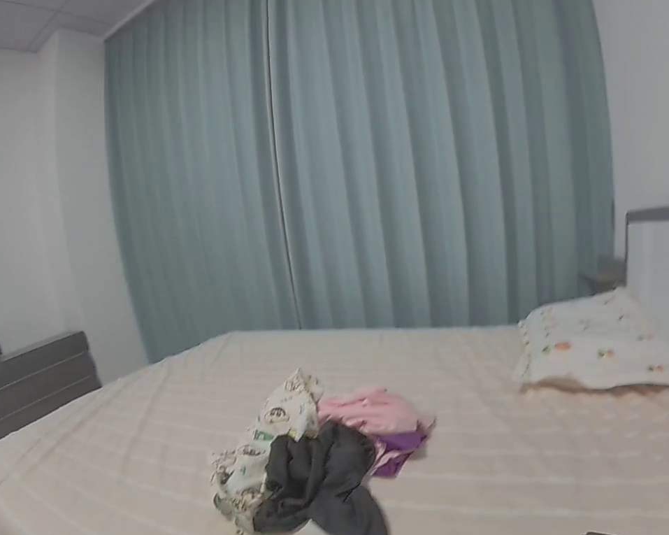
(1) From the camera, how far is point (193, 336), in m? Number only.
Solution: 2.67
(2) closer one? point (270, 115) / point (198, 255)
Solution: point (270, 115)
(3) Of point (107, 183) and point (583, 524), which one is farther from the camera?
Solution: point (107, 183)
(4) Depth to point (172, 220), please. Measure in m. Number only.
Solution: 2.59
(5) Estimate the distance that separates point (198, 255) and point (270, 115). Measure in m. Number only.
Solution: 1.03
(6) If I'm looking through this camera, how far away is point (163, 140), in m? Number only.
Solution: 2.55
